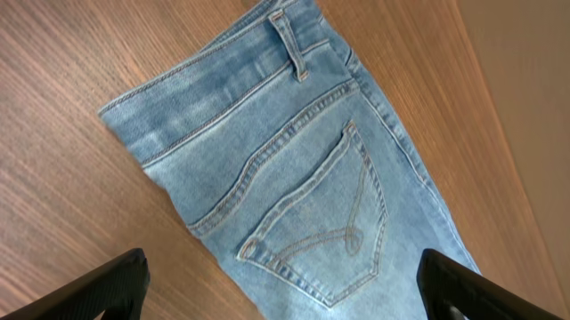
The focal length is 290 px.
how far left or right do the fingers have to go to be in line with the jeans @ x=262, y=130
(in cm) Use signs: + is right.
-1.9
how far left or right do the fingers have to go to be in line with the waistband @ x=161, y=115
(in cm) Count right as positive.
-8.5
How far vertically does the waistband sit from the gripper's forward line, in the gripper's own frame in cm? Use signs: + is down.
-1.3
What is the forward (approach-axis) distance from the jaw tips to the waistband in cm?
12.1
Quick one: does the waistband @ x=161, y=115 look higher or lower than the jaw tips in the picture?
higher
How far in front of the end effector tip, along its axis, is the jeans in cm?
15.3
